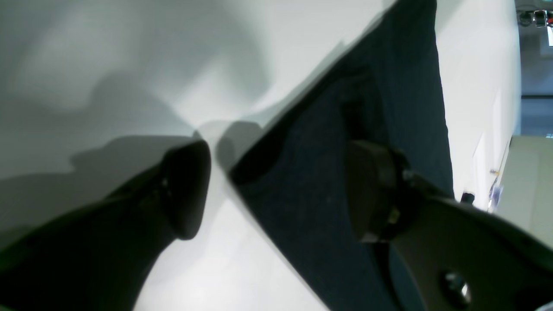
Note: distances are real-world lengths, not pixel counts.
Operator: How far is it from the spot at [208, 206] over to the spot at [200, 124]? Spell it out.
Robot: four centimetres
Operator: Range to the spot at [436, 78]? Spell it out.
Robot: thirty-one centimetres
Operator: Work out which of the spot at [208, 206] and the spot at [306, 193] is closer to the camera.
Robot: the spot at [208, 206]
Operator: What is the distance between the camera and the spot at [60, 194]? Spell it out.
Robot: nine centimetres
Operator: In three-dimensional space, how far apart are the spot at [60, 194] and the spot at [247, 285]? Spell it out.
Robot: ten centimetres
Operator: Estimate the distance between the camera and the spot at [247, 285]. Spell it out.
Robot: fourteen centimetres
Operator: What's the z-distance of the spot at [336, 106] from the camera? Spell it out.
Robot: eighteen centimetres
Operator: What depth does the camera see the spot at [200, 124] at? Spell it out.
Robot: twelve centimetres
